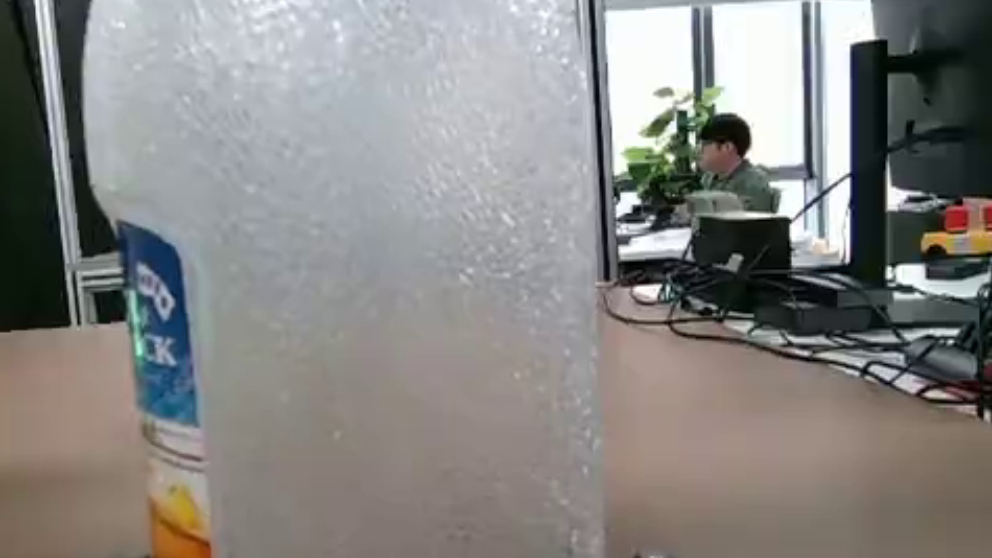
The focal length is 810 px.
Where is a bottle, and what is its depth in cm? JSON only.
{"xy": [341, 134], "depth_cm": 10.8}
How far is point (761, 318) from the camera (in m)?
0.950
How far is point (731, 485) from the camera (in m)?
0.457
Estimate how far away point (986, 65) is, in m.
0.785
